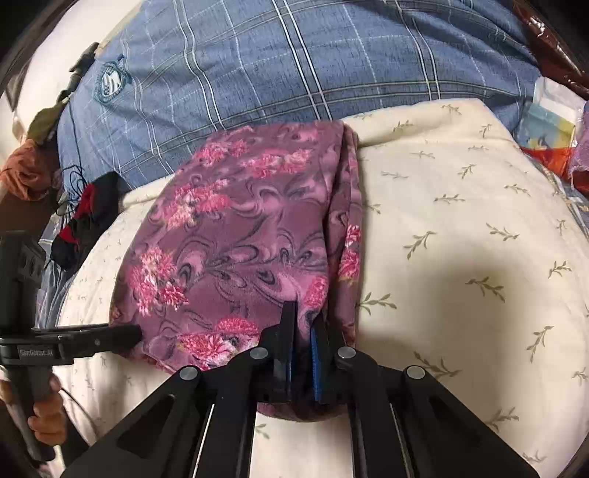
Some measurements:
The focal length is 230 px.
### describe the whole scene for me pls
A black gripper is reaching toward a purple fabric item with pink flowers, resting on a cream surface with a small leafy print. Blue striped denim-look fabric lies behind it, with dark and brown cloth items on the left and shiny plastic packaging on the right. Part of a hand and another black device show at the left edge.

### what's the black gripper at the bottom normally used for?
grasping and holding objects

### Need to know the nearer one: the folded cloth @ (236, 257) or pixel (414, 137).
folded cloth @ (236, 257)

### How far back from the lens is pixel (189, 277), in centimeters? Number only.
13.3

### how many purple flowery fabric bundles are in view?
one

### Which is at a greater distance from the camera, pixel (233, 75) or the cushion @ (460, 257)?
pixel (233, 75)

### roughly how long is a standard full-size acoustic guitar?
about 1 m

